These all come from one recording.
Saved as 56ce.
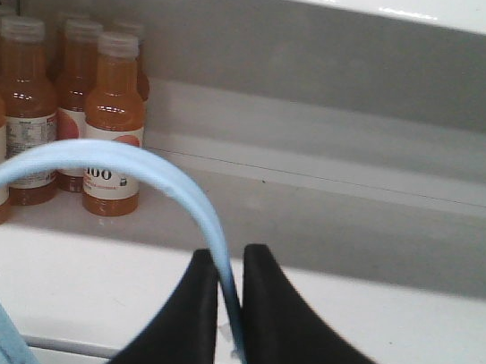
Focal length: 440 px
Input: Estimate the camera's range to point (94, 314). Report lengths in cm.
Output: About 37.4 cm.
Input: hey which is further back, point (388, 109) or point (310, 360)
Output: Point (388, 109).
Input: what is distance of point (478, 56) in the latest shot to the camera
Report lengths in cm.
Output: About 56.7 cm.
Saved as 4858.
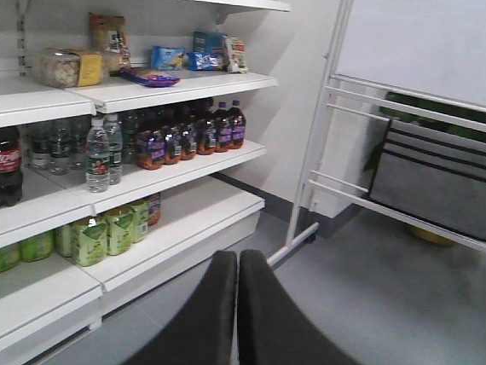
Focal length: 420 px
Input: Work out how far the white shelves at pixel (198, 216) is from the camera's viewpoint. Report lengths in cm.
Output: About 165.6 cm.
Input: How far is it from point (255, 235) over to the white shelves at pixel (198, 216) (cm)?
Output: About 34.2 cm.
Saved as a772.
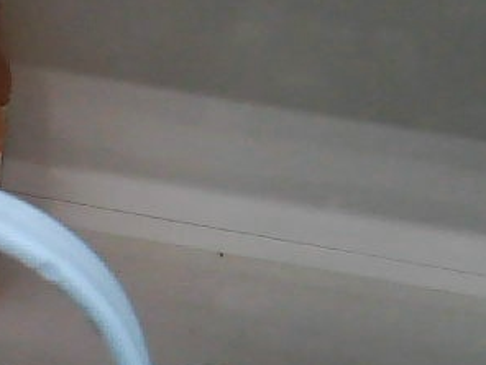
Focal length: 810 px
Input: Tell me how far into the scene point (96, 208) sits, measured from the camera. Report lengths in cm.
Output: About 62.6 cm.
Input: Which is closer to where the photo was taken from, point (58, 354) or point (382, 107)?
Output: Point (58, 354).
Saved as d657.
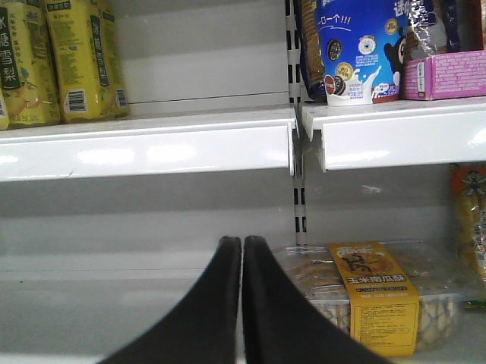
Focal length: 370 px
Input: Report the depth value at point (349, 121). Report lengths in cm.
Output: About 22.7 cm.
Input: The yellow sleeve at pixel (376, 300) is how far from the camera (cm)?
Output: About 41.0 cm.
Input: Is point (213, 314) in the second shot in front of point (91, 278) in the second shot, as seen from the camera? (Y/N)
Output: Y.
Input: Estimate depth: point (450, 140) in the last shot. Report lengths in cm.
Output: About 21.6 cm.
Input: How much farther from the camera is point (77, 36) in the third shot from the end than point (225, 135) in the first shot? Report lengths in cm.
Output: 69.0 cm.
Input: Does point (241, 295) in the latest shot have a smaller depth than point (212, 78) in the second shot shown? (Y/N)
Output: Y.
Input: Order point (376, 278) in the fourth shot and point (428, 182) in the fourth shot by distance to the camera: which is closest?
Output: Point (376, 278) in the fourth shot.
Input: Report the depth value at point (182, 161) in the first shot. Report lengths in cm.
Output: About 63.7 cm.
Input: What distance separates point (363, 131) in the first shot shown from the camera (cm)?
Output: About 61.6 cm.
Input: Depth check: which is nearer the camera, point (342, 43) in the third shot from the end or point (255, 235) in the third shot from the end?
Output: Point (342, 43) in the third shot from the end.
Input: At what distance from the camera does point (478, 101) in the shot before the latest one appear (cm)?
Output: About 61.4 cm.
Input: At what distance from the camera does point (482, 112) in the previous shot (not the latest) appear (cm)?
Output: About 61.8 cm.
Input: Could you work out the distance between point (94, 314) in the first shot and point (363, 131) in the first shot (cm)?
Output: About 42.0 cm.
